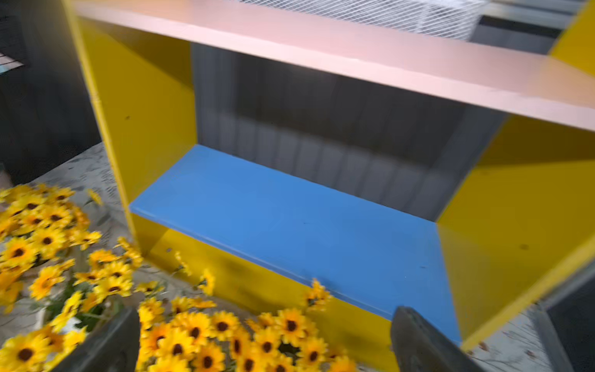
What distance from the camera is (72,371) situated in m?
0.06

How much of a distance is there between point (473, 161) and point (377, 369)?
0.41 meters

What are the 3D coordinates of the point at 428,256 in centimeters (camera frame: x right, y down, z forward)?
(20.5, 10.3, 44.4)

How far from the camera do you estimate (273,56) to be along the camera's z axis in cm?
20.5

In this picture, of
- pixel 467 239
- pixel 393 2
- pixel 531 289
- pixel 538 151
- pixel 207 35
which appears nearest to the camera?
pixel 207 35

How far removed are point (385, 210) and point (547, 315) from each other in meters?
0.44

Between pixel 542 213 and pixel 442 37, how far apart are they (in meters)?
0.23

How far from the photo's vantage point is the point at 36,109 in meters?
0.56

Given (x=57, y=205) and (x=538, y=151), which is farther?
(x=57, y=205)

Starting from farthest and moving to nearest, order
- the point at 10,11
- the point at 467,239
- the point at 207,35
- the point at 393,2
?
the point at 10,11, the point at 467,239, the point at 393,2, the point at 207,35

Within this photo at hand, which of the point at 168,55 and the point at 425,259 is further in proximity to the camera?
the point at 425,259

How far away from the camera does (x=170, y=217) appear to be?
15.36 inches

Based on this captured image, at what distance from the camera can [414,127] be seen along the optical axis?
558 millimetres

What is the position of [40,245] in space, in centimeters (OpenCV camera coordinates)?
(-34.4, 7.5, 31.4)

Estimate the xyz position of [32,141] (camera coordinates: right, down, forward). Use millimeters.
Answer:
(-663, -103, 575)

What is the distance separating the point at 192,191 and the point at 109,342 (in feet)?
1.30

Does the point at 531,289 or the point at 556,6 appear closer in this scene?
the point at 531,289

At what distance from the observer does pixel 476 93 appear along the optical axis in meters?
0.19

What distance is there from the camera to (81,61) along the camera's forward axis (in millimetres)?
262

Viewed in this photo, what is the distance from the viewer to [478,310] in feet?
1.09

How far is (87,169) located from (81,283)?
45.3cm

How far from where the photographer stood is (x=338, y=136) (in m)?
0.61

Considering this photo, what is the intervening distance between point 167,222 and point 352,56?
336 millimetres
